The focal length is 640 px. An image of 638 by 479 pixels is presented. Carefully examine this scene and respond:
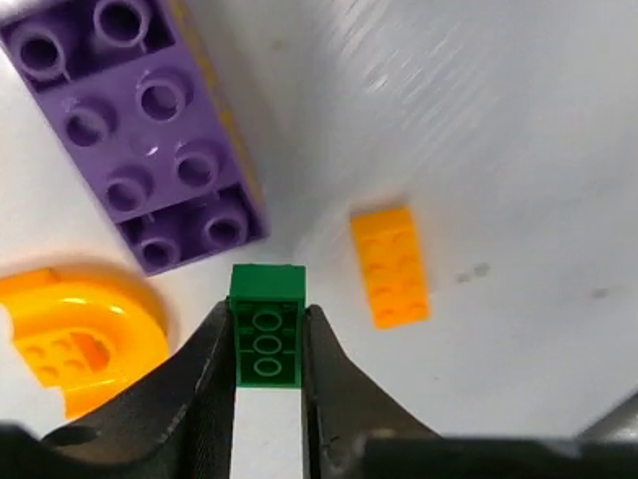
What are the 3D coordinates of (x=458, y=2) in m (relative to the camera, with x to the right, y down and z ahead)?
(0.029, -0.050, 0.135)

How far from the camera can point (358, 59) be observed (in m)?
0.140

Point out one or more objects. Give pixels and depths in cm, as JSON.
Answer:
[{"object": "small orange brick", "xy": [391, 263], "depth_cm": 16.5}, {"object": "purple brick", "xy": [137, 137], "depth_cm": 12.6}, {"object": "small green brick", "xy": [269, 325], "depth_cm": 13.6}]

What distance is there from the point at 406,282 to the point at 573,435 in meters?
0.108

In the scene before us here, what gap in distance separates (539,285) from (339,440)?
0.127 m

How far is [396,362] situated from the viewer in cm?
19.7

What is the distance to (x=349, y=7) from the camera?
13.3 cm

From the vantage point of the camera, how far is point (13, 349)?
180 mm

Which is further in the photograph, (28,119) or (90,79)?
(28,119)

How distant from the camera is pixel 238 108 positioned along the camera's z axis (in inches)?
5.66

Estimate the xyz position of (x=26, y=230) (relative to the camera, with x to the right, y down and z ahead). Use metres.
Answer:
(-0.073, -0.002, 0.157)

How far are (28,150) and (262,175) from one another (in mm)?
55

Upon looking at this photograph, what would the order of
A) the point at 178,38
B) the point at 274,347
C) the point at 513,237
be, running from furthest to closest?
the point at 513,237
the point at 274,347
the point at 178,38

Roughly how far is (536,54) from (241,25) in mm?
66

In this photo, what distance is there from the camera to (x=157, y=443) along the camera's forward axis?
0.225ft

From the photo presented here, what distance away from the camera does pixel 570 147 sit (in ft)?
0.518

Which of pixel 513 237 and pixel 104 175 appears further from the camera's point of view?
pixel 513 237

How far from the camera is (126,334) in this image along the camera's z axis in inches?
6.77
